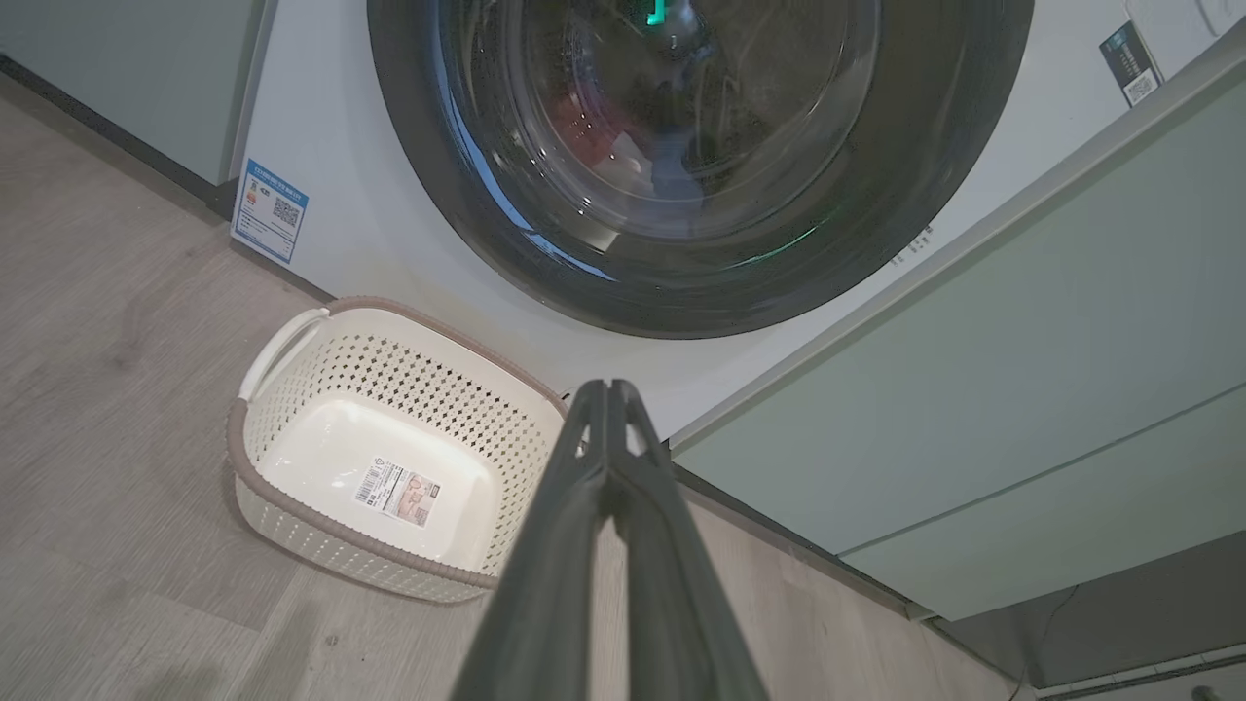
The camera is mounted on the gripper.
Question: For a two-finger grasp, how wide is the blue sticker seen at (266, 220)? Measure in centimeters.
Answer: I'd put it at 7.6 cm.

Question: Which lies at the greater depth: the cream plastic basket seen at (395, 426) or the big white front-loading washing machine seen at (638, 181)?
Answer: The cream plastic basket lies farther out.

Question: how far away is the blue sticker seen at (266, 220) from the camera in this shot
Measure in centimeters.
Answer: Somewhere near 53.7 cm.

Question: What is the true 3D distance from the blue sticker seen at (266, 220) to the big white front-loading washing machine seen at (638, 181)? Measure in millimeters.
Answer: 428 mm

